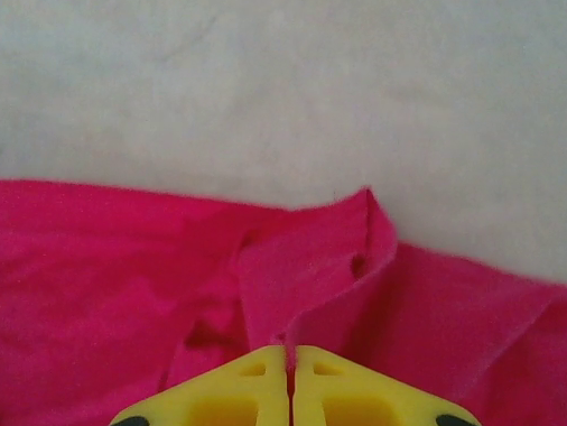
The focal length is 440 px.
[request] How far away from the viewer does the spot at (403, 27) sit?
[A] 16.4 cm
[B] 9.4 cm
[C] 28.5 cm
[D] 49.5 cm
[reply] [C] 28.5 cm
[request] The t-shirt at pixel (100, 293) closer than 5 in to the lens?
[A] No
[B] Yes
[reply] [A] No
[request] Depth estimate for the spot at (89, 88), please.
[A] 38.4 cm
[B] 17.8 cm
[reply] [A] 38.4 cm
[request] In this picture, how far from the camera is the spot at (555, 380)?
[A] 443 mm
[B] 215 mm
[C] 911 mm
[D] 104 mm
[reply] [B] 215 mm
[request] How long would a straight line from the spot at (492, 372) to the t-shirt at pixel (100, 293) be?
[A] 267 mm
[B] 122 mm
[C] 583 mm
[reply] [A] 267 mm
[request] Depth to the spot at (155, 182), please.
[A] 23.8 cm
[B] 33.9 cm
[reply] [B] 33.9 cm
